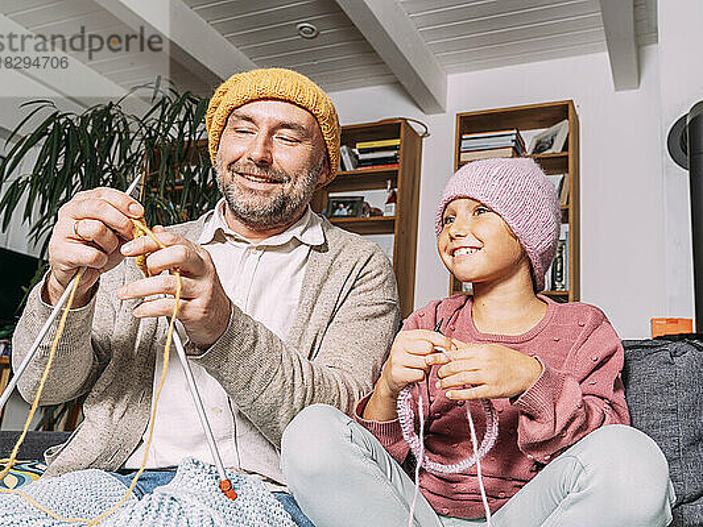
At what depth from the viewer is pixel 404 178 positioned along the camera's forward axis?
4085 mm

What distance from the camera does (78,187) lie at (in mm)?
2774

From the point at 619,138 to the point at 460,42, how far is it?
998 millimetres

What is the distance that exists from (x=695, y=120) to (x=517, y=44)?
1.56 meters

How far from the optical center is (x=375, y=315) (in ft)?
4.57

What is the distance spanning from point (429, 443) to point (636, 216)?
292 cm

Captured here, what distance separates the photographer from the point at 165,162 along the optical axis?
2645 mm

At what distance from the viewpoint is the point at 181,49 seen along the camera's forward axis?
3.82 meters

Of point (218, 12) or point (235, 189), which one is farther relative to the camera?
point (218, 12)

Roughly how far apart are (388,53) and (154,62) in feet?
4.83

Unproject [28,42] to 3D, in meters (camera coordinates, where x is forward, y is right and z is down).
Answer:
(4.12, -1.80, -1.23)

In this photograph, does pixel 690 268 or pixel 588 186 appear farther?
pixel 588 186

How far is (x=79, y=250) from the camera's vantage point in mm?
1072

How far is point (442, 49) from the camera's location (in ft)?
13.4

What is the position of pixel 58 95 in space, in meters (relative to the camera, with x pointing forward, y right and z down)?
(4.40, -1.74, -1.00)

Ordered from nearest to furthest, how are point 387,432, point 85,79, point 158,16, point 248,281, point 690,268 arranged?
point 387,432 → point 248,281 → point 690,268 → point 158,16 → point 85,79

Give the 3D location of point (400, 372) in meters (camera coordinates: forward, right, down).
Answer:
(0.99, 0.07, 0.15)

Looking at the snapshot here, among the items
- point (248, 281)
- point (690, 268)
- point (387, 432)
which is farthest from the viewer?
point (690, 268)

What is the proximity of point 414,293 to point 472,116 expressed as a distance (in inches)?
40.6

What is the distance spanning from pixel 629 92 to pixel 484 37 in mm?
831

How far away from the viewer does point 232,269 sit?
1423mm

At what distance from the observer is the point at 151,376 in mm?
1345

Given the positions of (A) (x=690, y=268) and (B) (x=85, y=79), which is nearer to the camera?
(A) (x=690, y=268)
